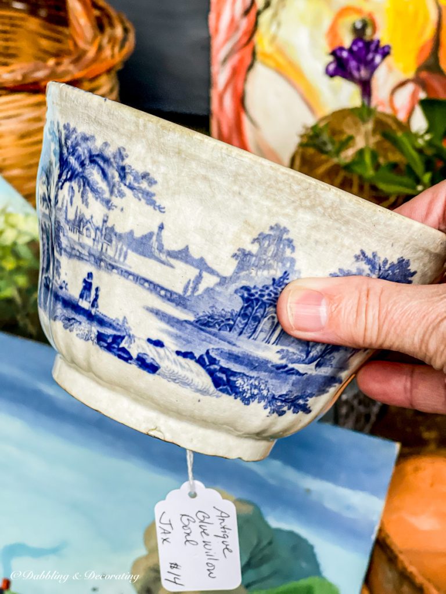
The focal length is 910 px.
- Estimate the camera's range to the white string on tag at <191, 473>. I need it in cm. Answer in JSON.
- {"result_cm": 30}
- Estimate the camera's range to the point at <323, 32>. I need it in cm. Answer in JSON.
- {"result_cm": 36}
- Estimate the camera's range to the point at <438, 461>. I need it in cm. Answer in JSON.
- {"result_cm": 36}
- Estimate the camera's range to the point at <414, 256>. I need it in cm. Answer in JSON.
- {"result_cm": 24}
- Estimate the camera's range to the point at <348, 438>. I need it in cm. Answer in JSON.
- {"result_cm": 36}
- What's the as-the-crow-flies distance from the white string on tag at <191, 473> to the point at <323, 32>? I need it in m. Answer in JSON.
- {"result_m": 0.18}
